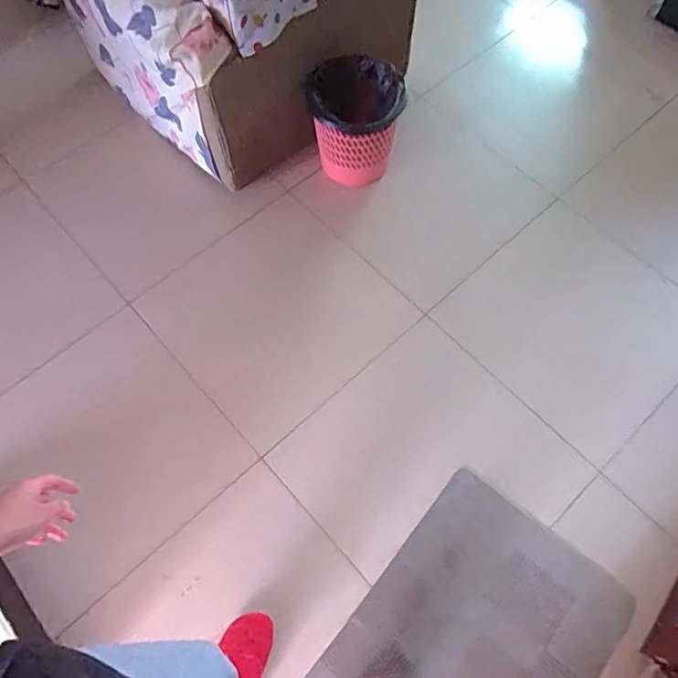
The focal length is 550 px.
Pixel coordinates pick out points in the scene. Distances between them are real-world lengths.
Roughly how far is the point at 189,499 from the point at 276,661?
1.434 ft

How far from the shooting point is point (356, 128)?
1534 mm

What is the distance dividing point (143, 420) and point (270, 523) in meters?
0.509

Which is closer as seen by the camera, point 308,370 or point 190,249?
point 308,370

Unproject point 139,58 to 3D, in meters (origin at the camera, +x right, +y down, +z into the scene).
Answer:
(-0.574, -0.805, 1.568)

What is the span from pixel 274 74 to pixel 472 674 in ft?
5.108

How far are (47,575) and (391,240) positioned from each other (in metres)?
1.395

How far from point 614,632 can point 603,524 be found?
23.7 centimetres

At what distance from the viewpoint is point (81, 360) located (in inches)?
66.42

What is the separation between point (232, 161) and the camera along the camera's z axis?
1654 mm

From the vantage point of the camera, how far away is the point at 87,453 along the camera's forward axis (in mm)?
1535

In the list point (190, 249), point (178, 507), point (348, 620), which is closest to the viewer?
point (348, 620)

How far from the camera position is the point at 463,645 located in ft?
4.127

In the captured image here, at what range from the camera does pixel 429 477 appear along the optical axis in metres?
1.407

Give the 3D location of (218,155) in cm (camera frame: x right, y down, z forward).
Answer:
(-35.0, -53.3, 158.7)

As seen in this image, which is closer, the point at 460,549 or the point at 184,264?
the point at 460,549

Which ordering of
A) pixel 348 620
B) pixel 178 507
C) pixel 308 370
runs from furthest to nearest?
pixel 308 370 → pixel 178 507 → pixel 348 620

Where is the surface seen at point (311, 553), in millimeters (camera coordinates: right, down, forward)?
(-69, 527, 1342)

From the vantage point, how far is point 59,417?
63.32 inches

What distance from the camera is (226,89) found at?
1389 mm

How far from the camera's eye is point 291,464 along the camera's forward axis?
4.720ft

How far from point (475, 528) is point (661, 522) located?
0.462 metres

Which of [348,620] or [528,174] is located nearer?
[348,620]
